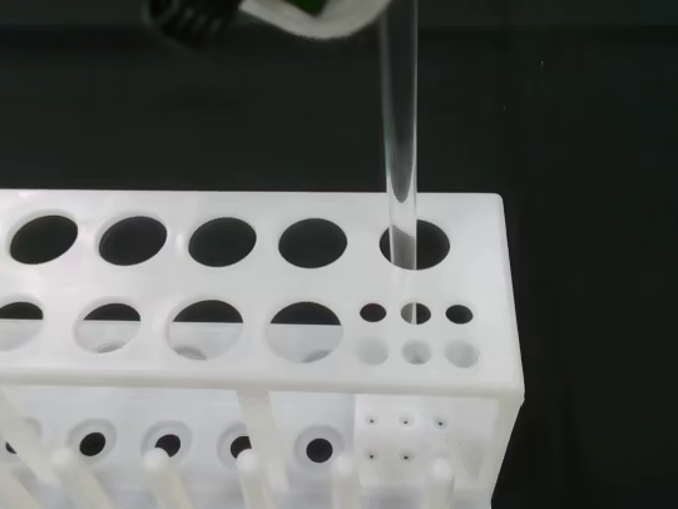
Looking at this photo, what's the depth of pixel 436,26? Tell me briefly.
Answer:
Pixel 436,26 sits 441 millimeters from the camera.
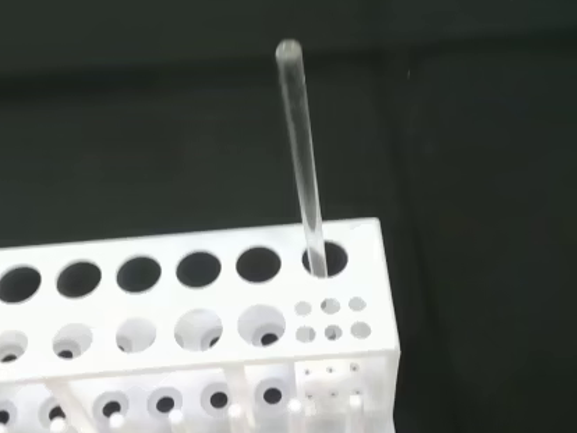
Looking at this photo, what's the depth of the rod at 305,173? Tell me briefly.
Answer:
The rod at 305,173 sits 317 millimeters from the camera.
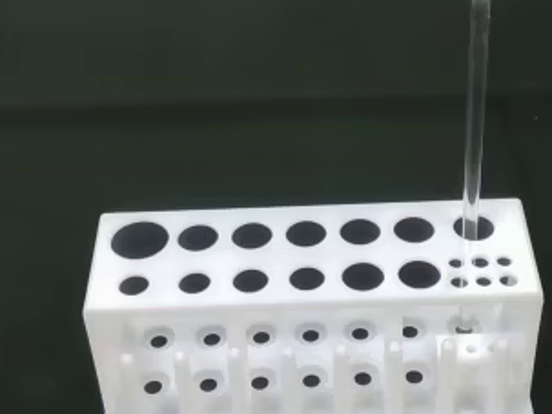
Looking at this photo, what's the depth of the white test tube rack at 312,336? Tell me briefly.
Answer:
The white test tube rack at 312,336 sits 577 millimeters from the camera.
